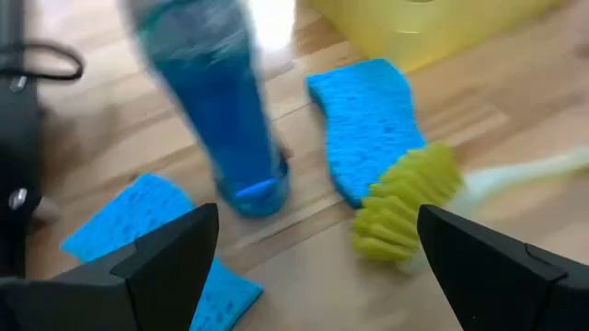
Q: Is the gripper more to the left than the yellow-green dish brush is? Answer yes or no.
A: yes
Q: Do we move right or left to line up with the bottle?
A: I'm going with left.
Q: Question for the scene: gripper goes 24 cm ahead in its facing direction — is the blue sponge located at 361,93 still beyond it? Answer yes or no.
A: no
